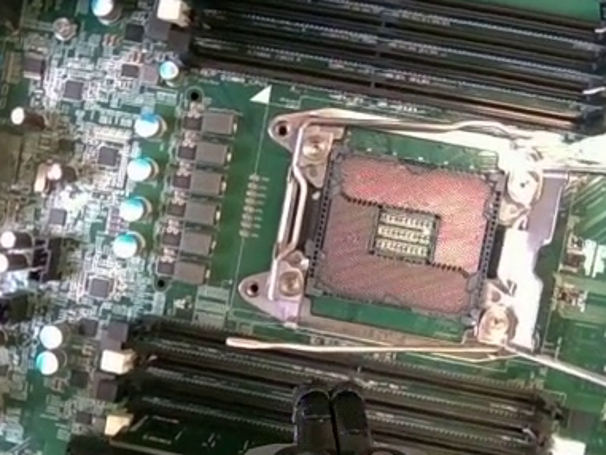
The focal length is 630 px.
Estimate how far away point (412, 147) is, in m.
0.212
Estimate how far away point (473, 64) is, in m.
0.207
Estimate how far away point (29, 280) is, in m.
0.222
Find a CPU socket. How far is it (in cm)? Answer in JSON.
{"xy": [395, 239], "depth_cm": 21.3}
